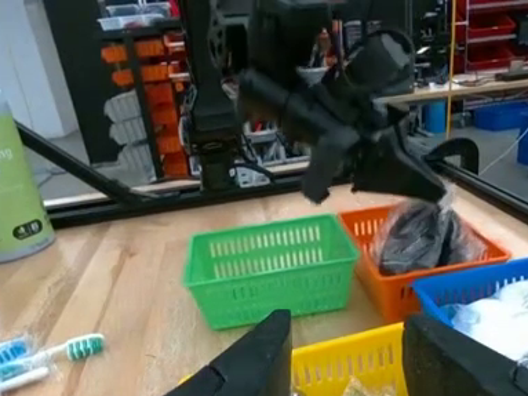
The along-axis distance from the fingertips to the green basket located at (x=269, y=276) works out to 25.2 cm.
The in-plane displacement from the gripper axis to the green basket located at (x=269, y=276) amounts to 3.7 cm to the left and 9.7 cm down.
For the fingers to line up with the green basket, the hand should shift 3.7 cm to the left.
